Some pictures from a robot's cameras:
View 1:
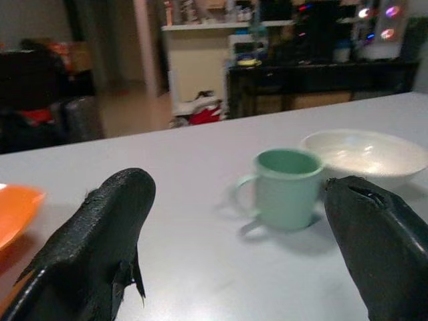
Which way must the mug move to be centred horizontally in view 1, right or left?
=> left
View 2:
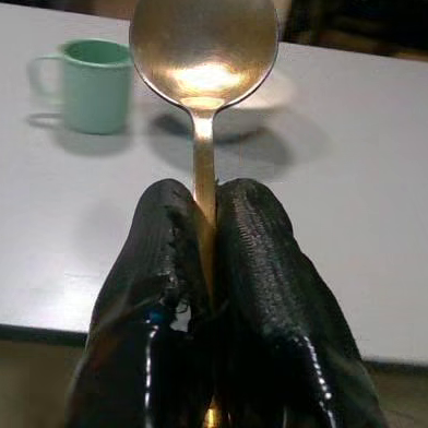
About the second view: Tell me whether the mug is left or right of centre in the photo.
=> left
